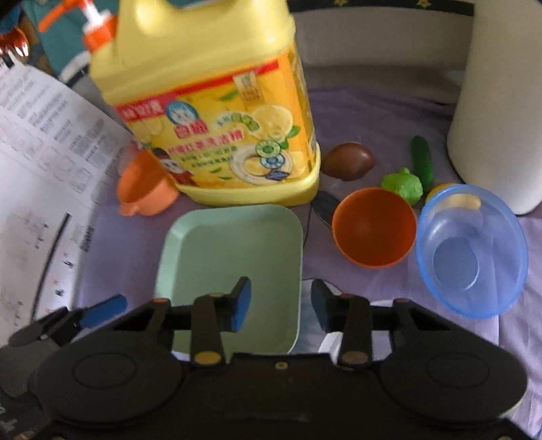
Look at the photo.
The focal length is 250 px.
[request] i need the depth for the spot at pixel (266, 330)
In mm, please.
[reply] About 194mm.
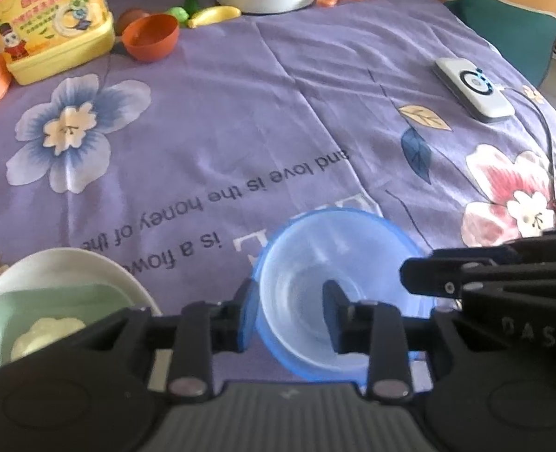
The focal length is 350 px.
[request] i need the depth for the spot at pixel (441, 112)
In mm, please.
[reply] About 310mm.
